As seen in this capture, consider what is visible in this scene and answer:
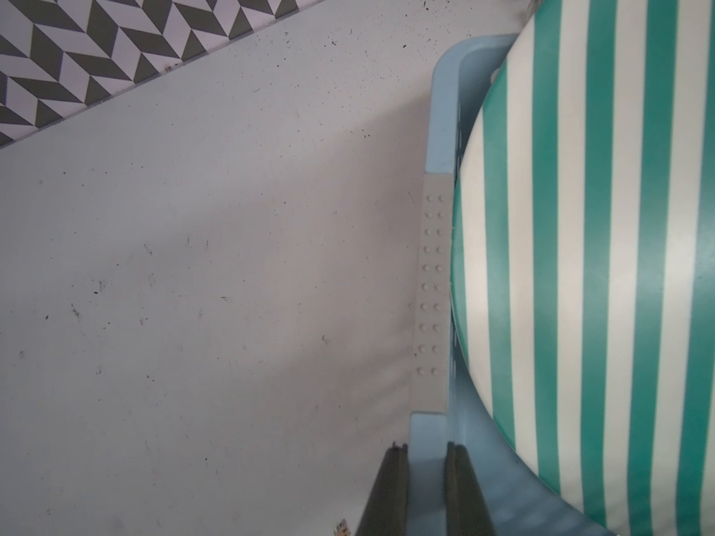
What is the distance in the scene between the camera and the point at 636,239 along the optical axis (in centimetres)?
10.3

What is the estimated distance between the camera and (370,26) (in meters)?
0.278

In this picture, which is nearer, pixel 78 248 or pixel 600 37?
pixel 600 37

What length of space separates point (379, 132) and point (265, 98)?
112mm

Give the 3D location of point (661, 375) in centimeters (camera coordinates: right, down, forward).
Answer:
(12.2, 4.0, 10.4)

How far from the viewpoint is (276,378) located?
19.0 centimetres

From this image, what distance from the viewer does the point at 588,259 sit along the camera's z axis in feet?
0.355

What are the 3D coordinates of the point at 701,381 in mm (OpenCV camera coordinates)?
(136, 42, 99)

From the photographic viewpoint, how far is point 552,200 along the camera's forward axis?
0.109 m

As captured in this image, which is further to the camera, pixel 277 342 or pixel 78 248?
pixel 78 248

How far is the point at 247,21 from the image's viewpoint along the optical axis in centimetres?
31.2

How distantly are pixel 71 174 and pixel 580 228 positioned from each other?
0.396 meters

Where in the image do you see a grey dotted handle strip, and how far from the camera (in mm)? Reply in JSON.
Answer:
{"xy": [432, 288], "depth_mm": 109}

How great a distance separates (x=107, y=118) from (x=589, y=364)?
0.424 m

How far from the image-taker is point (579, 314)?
4.35 inches

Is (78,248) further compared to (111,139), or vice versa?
(111,139)

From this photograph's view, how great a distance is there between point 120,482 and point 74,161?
0.865ft

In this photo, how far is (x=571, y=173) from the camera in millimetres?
105
